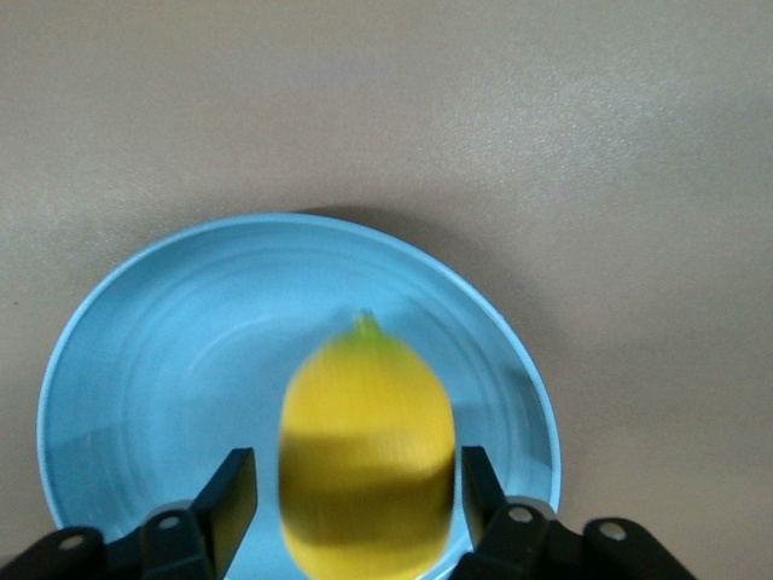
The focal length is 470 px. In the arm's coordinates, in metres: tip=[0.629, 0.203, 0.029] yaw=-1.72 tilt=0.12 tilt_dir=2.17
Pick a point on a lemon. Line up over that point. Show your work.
Lemon: at (365, 454)
Going straight down, the gripper lands at: (358, 462)
Gap right in the picture ≈ 0.007 m
Gap up in the picture ≈ 0.017 m
Picture right, in the arm's axes = (cos(yaw), sin(yaw)) = (cos(-1.72), sin(-1.72)) = (-0.149, -0.989)
Picture up, in the arm's axes = (-sin(yaw), cos(yaw)) = (0.989, -0.149)
Move = gap right × picture right + gap up × picture up = 0.007 × (-0.149, -0.989) + 0.017 × (0.989, -0.149) = (0.016, -0.009) m
Goal = tip + move = (0.629, 0.203) + (0.016, -0.009) = (0.645, 0.194) m
Length of the move = √(0.016² + (-0.009)²) = 0.018 m
Lined up to begin with (within 0.02 m)? 0.018 < 0.02, so yes
